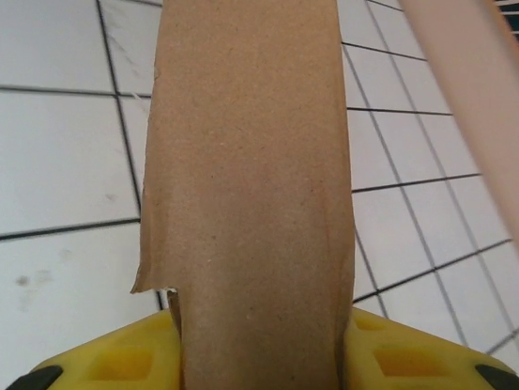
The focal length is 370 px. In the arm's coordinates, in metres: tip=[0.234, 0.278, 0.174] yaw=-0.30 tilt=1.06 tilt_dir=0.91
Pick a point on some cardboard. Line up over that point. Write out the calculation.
Cardboard: at (248, 223)
Spot straight below the gripper: (265, 326)
Gap right in the picture: about -0.014 m
Gap up in the picture: about 0.019 m
Picture right, in the arm's axes = (cos(yaw), sin(yaw)) = (cos(-0.30), sin(-0.30)) = (0.955, -0.296)
Picture up, in the arm's axes = (-sin(yaw), cos(yaw)) = (0.296, 0.955)
Move = gap right * picture right + gap up * picture up = -0.014 * (0.955, -0.296) + 0.019 * (0.296, 0.955) = (-0.008, 0.022) m
Target = tip + move = (0.234, 0.278) + (-0.008, 0.022) = (0.226, 0.300) m
Distance to move = sqrt((-0.008)^2 + 0.022^2) = 0.023 m
Lined up before moving (within 0.02 m)? 0.023 >= 0.02, so no
